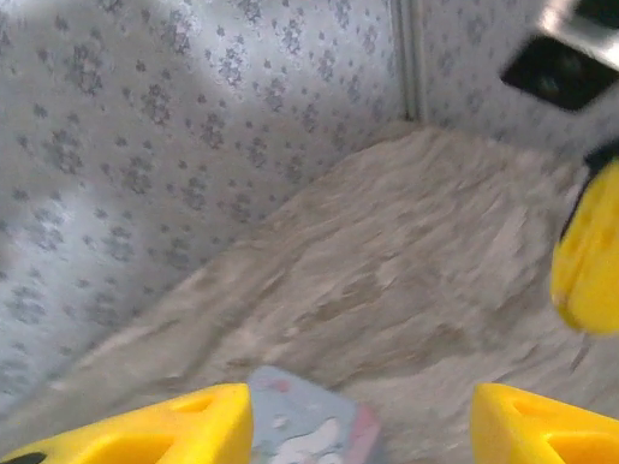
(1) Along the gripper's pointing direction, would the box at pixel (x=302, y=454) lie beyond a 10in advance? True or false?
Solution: false
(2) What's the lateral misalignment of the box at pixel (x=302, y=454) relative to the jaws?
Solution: 1.7in left
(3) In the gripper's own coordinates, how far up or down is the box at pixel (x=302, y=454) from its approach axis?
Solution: 9.6in down
